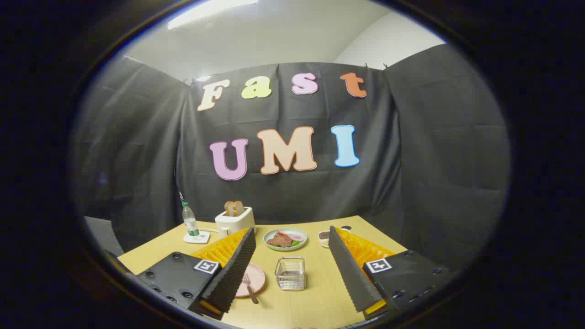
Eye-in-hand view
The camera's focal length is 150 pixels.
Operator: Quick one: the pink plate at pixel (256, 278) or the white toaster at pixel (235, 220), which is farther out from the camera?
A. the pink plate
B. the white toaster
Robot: B
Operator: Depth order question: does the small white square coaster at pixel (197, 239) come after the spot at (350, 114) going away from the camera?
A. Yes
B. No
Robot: B
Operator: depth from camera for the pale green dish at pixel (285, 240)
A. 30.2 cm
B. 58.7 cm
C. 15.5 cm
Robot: B
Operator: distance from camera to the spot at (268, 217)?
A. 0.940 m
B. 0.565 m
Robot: A
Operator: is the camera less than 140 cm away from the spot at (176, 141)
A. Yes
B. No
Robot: A
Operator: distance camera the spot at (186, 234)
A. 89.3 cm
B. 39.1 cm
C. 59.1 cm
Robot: C
